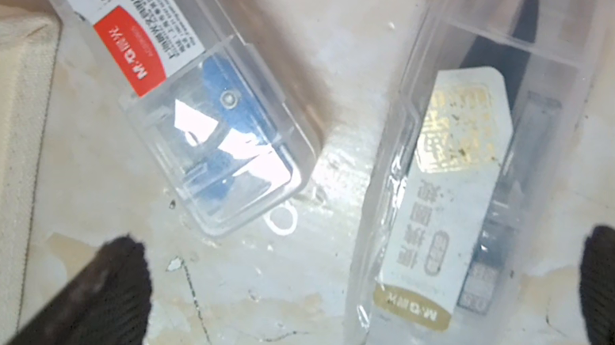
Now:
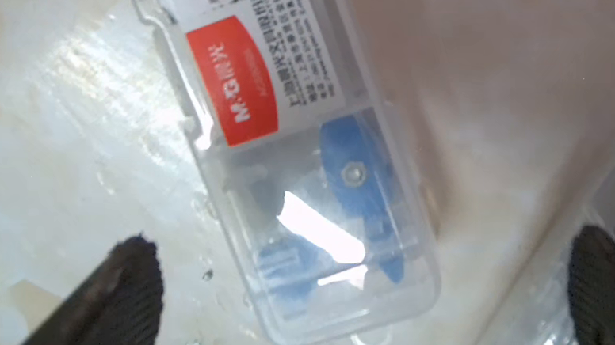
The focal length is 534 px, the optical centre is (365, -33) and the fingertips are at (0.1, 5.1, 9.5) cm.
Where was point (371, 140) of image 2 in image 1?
[232, 71]
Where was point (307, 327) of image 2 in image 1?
[224, 217]
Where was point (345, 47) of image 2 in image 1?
[196, 9]
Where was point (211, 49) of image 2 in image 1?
[110, 32]
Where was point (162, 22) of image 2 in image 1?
[77, 21]
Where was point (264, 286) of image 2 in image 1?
[189, 194]
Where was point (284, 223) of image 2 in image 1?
[193, 145]
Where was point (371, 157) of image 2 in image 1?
[236, 83]
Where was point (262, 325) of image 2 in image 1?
[196, 223]
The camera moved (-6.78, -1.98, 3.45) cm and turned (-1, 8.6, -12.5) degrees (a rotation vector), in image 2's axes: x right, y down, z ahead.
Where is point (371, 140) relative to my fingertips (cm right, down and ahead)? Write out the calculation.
In image 1: (232, 71)
Lens distortion: small
With the camera's turn undone = (232, 71) rotated by (1, -8.6, 12.5) degrees = (124, 25)
Disparity in x = 124 − 371 = -247 px
Pixels from centre = 124 − 365 = -241 px
Depth = (focal length × move right − pixels from centre × move ahead) / disparity = (534 × (-6.78) − (-241) × 3.45) / (-247) = (-3620.52 − (-831.45)) / (-247) = -2789.07 / (-247) = 11.3 cm
Right of the camera ≈ 0.1 cm
Down from the camera ≈ 3.4 cm
From the fingertips = (right, down, depth) − fingertips = (0.1, 3.4, 11.3) − (0.1, 5.1, 9.5) = (0.0, -1.7, 1.8) cm
Between the fingers? no
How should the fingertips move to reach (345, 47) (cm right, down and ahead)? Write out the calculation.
In image 1: (196, 9)
Lens distortion: small
With the camera's turn undone = (196, 9) rotated by (1, -8.6, 12.5) degrees = (99, -47)
Disparity in x = 99 − 345 = -246 px
Pixels from centre = 99 − 365 = -266 px
Depth = (focal length × move right − pixels from centre × move ahead) / disparity = (534 × (-6.78) − (-266) × 3.45) / (-246) = (-3620.52 − (-917.7)) / (-246) = -2702.82 / (-246) = 11.0 cm
Right of the camera = (x − centre x) × depth / focal length = (345 − 365) × 11.0 / 534 = -0.4 cm
Down from the camera = (y − centre y) × depth / focal length = (47 − (-33)) × 11.0 / 534 = 1.6 cm
From the fingertips = (right, down, depth) − fingertips = (-0.4, 1.6, 11.0) − (0.1, 5.1, 9.5) = (-0.5, -3.5, 1.5) cm
Between the fingers? no
